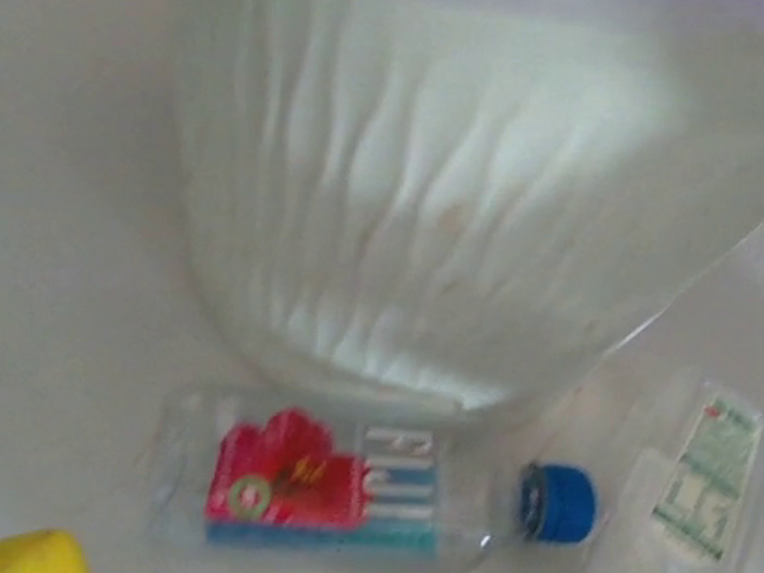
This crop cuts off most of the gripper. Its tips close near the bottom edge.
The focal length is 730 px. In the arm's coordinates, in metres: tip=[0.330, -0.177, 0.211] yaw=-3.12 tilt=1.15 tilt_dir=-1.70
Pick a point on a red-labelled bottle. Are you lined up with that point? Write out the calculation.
Red-labelled bottle: at (337, 483)
Where the gripper would land if lowered vertically: below the picture
Offset right in the picture: about 0.007 m
Offset up in the picture: about 0.071 m
Picture right, in the arm's axes = (cos(yaw), sin(yaw)) = (cos(-3.12), sin(-3.12)) = (-1.000, -0.022)
Picture up, in the arm's axes = (-sin(yaw), cos(yaw)) = (0.022, -1.000)
Move = offset right * picture right + offset up * picture up = 0.007 * (-1.000, -0.022) + 0.071 * (0.022, -1.000) = (-0.005, -0.071) m
New position = tip + move = (0.330, -0.177) + (-0.005, -0.071) = (0.325, -0.248) m
Length of the move = sqrt((-0.005)^2 + (-0.071)^2) = 0.071 m
Lined up (within 0.02 m)? 0.071 >= 0.02, so no
